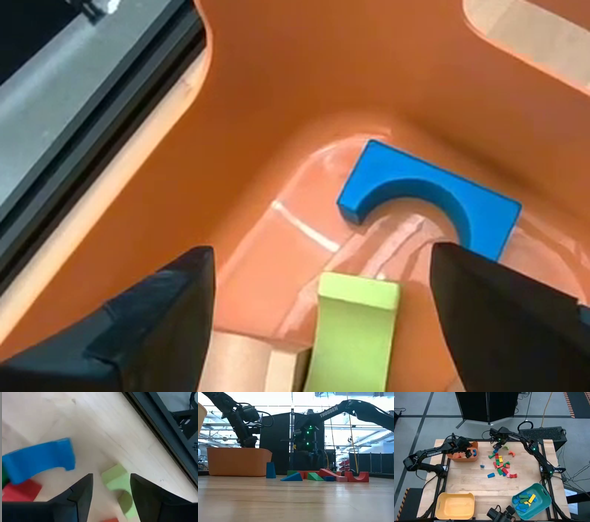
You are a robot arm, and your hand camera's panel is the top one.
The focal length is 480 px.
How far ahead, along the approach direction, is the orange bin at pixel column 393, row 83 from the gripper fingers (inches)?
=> 3.5 inches from the fingertips.
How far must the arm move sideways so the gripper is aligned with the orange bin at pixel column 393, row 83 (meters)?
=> Best guess: 0.034 meters to the right.
